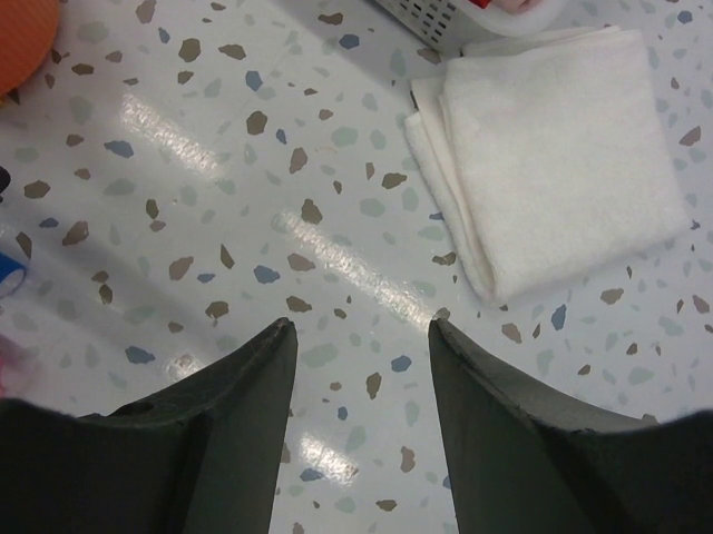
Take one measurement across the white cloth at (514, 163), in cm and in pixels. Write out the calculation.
Physical size ≈ 19.0 cm
Edges: (433, 194), (654, 111)
Size in pixels = √((654 - 433)² + (194 - 111)²) = 236 px
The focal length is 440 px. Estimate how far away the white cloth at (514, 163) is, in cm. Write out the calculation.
Distance = focal length · physical size / size in pixels = 440 · 19.0 / 236 = 35.4 cm
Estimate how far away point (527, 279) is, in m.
0.312
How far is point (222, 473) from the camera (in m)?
0.074
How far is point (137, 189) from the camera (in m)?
0.307
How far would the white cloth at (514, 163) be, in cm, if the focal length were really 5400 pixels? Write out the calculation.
Distance = focal length · physical size / size in pixels = 5400 · 19.0 / 236 = 434.7 cm
